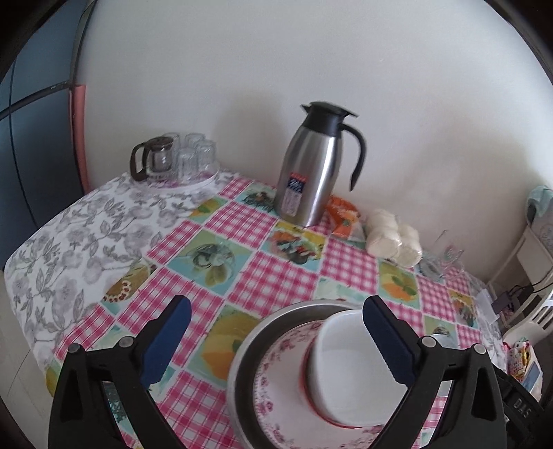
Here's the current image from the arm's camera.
From the viewpoint of this photo, the small pot at (159, 156) is 481 millimeters away.
Taking depth into account, the small pot at (159, 156) and pixel (268, 127) are 313 millimeters apart.
The distance between the lens and pixel (213, 270) is 339 millimeters.
The depth at pixel (123, 367) is 49 millimeters.
